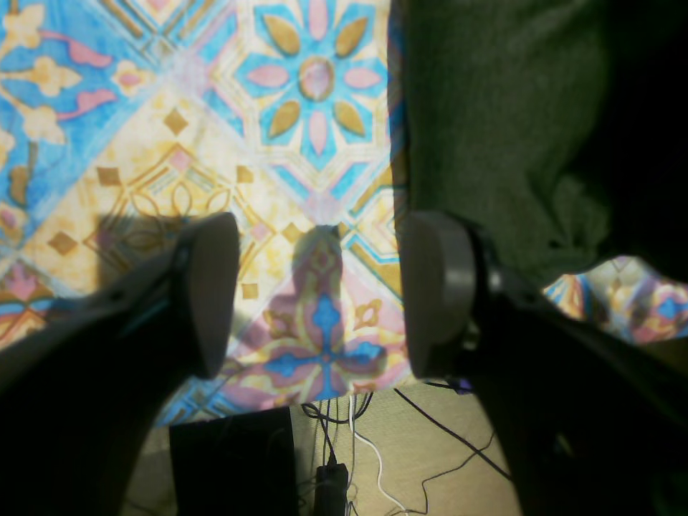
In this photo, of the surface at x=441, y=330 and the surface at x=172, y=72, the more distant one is the surface at x=172, y=72.
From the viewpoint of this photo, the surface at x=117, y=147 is 6.1 inches away.
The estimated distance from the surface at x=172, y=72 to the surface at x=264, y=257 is 3.3 inches.
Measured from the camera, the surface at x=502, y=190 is 6.8 inches away.
